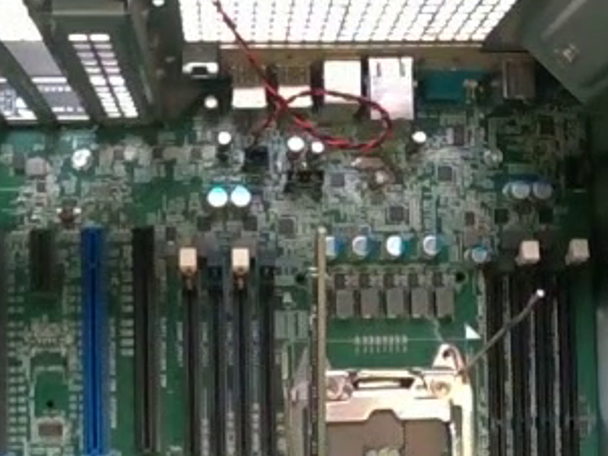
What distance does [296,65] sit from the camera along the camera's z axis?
327 mm

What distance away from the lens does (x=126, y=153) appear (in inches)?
13.11

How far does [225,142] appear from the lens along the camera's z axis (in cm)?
32.6

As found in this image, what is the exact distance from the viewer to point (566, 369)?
33.2 centimetres

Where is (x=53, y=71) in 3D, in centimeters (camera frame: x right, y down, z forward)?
(-8.4, -5.2, 27.2)

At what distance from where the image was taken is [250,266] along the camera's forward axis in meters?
0.33

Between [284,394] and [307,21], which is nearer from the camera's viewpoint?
[307,21]

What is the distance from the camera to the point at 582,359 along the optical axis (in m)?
0.34

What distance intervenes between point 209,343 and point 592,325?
0.530 feet

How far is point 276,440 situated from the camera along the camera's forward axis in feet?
1.04

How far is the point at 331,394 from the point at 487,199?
0.346 feet

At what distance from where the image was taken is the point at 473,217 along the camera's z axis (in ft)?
1.13

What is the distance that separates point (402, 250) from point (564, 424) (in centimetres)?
9.9

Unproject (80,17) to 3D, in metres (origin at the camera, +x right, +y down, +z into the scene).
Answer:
(-0.063, -0.058, 0.228)

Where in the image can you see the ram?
(319, 424)

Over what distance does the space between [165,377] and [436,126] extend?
0.15m

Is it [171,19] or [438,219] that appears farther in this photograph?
[438,219]
